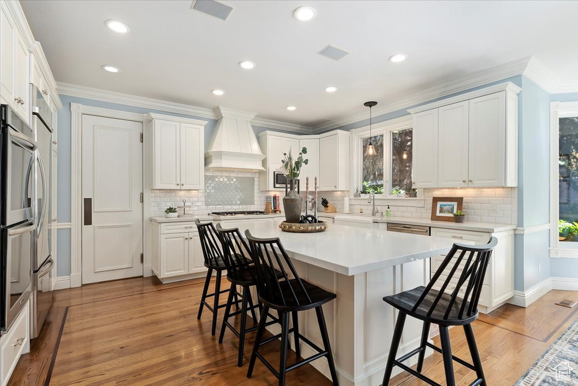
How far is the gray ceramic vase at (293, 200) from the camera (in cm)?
271.7
